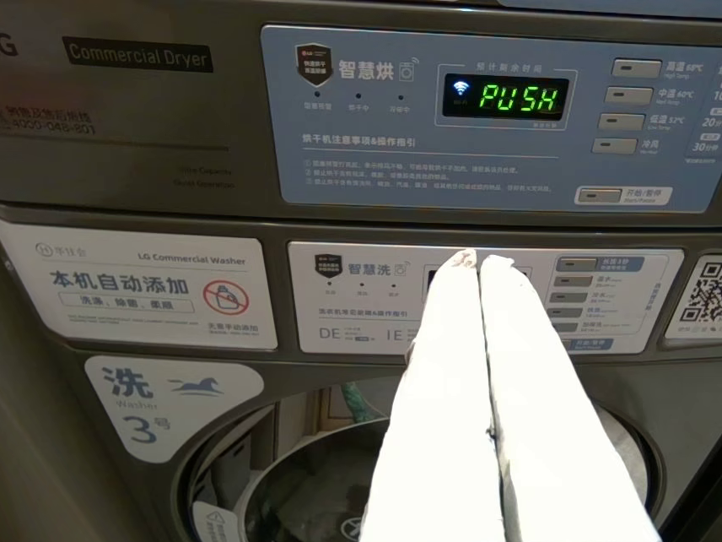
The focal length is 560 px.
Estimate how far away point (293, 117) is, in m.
0.32
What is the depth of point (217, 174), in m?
0.34
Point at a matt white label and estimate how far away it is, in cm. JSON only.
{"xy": [147, 288], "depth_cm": 40.6}
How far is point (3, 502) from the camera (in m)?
0.61
